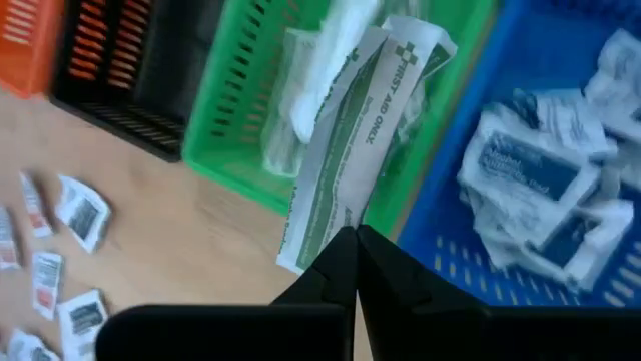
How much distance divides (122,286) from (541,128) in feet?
1.022

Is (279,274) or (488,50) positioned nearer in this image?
(488,50)

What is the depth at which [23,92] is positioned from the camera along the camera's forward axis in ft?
0.672

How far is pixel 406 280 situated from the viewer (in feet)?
0.221

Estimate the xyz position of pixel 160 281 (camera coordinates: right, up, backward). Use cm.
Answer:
(-12.7, -7.8, -25.4)

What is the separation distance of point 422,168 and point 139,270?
23.8 cm

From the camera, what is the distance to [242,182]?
0.165 metres

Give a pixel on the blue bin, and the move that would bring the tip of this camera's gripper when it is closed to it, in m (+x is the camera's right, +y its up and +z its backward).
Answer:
(561, 262), offset (0.095, -0.017, -0.033)

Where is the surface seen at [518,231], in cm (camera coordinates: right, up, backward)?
(9.0, -2.2, -14.8)

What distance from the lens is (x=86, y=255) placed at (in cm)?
27.9

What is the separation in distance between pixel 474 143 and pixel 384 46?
70 millimetres

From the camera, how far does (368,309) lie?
0.085 metres

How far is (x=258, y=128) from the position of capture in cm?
20.7

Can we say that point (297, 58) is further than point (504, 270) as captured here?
Yes

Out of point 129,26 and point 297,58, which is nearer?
point 297,58

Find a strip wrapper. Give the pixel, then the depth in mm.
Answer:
(350,140), 109 mm

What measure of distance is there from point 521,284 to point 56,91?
28.7cm

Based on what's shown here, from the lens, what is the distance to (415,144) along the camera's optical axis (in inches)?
5.48

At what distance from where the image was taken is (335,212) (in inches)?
4.38
